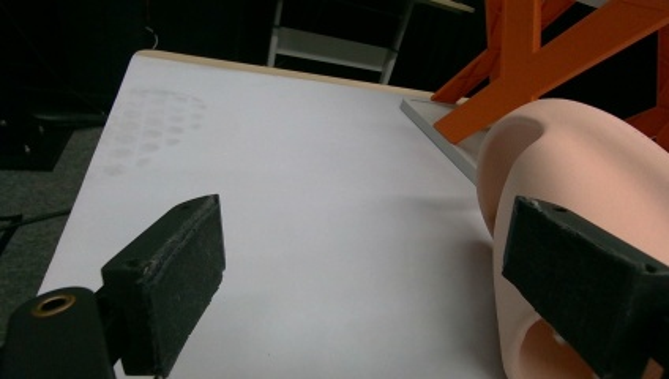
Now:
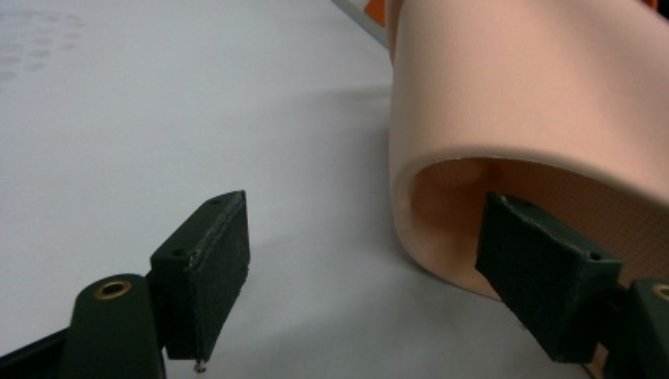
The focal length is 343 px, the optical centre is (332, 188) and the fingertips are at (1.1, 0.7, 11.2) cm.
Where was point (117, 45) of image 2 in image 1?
[232, 129]
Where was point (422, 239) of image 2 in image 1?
[527, 371]
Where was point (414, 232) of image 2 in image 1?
[519, 365]
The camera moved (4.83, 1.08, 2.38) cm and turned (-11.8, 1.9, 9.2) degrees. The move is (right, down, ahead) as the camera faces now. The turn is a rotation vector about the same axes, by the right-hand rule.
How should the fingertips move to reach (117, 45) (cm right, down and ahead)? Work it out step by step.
Same point in image 1: (232, 129)
Lens distortion: small
With the camera's turn undone = (232, 129) rotated by (11.8, -1.9, -9.2) degrees = (199, 71)
Parallax in x = 199 - 117 = 82 px
Pixels from centre = 199 - 332 = -133 px
Depth = (focal length × move right - pixels from centre × move ahead) / parallax = (343 × 4.83 - (-133) × 2.38) / 82 = (1656.69 - (-316.54)) / 82 = 1973.23 / 82 = 24.1 cm
Right of the camera ≈ -15.3 cm
Down from the camera ≈ -10.2 cm
From the fingertips = (right, down, depth) - fingertips = (-15.3, -10.2, 24.1) - (1.1, 0.7, 11.2) = (-16.4, -10.9, 12.9) cm
Between the fingers? no
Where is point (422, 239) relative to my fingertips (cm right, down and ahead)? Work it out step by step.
Same point in image 1: (527, 371)
Lens distortion: small
With the camera's turn undone = (527, 371) rotated by (11.8, -1.9, -9.2) degrees = (518, 257)
Parallax in x = 518 - 422 = 96 px
Pixels from centre = 518 - 332 = 186 px
Depth = (focal length × move right - pixels from centre × move ahead) / parallax = (343 × 4.83 - 186 × 2.38) / 96 = (1656.69 - 442.68) / 96 = 1214.01 / 96 = 12.6 cm
Right of the camera = (x - centre x) × depth / focal length = (422 - 332) × 12.6 / 343 = 3.3 cm
Down from the camera = (y - centre y) × depth / focal length = (239 - 188) × 12.6 / 343 = 1.9 cm
From the fingertips = (right, down, depth) - fingertips = (3.3, 1.9, 12.6) - (1.1, 0.7, 11.2) = (2.2, 1.2, 1.4) cm
Between the fingers? maybe
